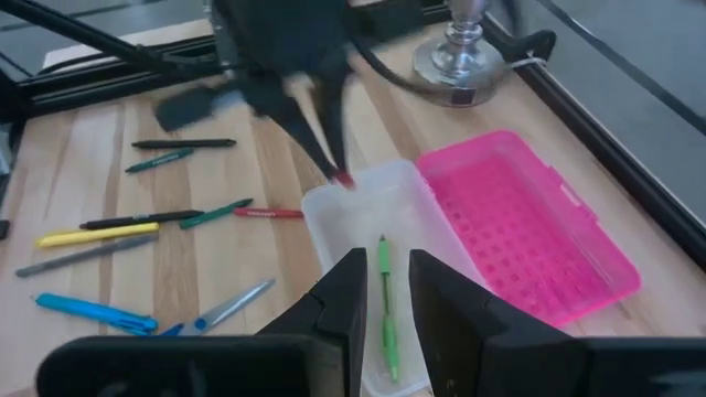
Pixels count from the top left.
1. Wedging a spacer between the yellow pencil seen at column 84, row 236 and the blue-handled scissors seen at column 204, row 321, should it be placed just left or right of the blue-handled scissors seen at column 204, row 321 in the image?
left
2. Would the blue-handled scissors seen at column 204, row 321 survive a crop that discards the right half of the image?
yes
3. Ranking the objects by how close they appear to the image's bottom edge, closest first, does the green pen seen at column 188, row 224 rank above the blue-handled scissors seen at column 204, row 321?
no
